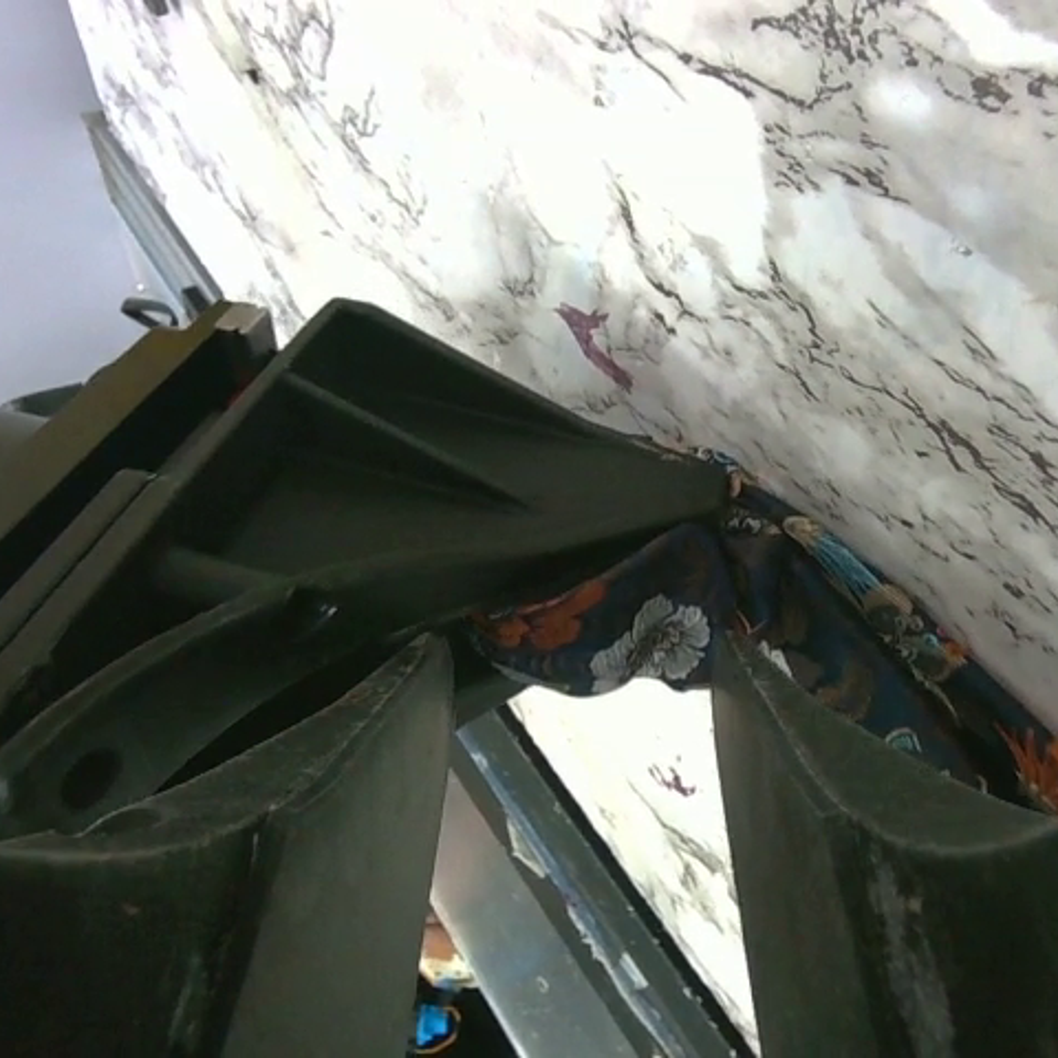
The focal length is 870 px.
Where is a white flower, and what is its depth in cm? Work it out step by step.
Location: (666, 640)
Endpoints: (625, 681), (697, 607)
Apparent size = √((697 - 625)² + (681 - 607)²) = 103 px
Physical size ≈ 1.9 cm
Depth = focal length · physical size / apparent size = 870 · 1.9 / 103 = 16.0 cm
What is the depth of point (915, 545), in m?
0.14
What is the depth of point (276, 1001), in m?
0.07
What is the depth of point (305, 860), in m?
0.08
